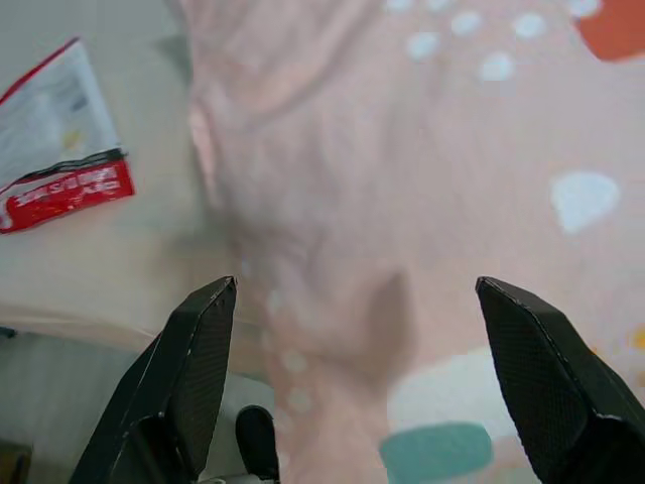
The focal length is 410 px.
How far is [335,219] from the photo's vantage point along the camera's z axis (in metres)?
0.197

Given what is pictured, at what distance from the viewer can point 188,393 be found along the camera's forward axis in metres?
0.075

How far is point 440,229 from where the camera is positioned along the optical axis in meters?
0.170

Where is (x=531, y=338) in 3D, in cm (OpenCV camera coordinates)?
(4.4, 2.2, 8.5)

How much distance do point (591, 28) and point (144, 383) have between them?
224 mm

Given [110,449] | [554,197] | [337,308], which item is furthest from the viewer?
[337,308]

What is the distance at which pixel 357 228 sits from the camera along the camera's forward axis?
0.621 feet

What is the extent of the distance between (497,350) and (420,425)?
100 millimetres

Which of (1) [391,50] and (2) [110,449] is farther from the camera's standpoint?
(1) [391,50]

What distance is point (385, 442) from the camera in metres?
0.191

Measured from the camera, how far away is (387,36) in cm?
20.9

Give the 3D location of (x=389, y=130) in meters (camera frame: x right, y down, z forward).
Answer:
(0.031, -0.048, 0.186)

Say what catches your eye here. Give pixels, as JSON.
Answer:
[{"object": "red-and-white packet", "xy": [63, 151]}]

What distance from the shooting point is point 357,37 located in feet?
0.710

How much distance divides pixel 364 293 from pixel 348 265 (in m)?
0.015

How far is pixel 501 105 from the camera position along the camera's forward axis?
177 mm

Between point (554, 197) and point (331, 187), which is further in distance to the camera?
point (331, 187)

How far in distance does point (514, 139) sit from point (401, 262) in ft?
0.231
